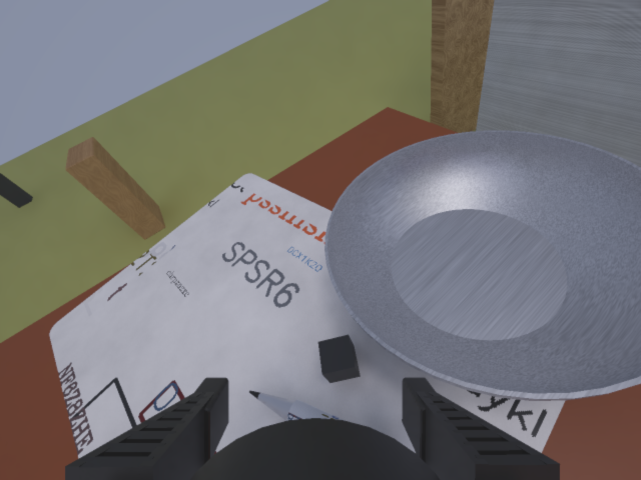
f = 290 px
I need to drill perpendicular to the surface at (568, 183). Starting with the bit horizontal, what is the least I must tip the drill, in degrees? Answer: 40 degrees
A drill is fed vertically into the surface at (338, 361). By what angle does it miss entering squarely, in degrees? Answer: 0 degrees
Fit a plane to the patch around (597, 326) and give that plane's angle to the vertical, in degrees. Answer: 54 degrees
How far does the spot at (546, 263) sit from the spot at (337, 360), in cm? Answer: 17.7 cm
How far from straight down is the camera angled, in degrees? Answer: 43 degrees
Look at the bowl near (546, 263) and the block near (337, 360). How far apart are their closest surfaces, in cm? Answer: 1.7 cm
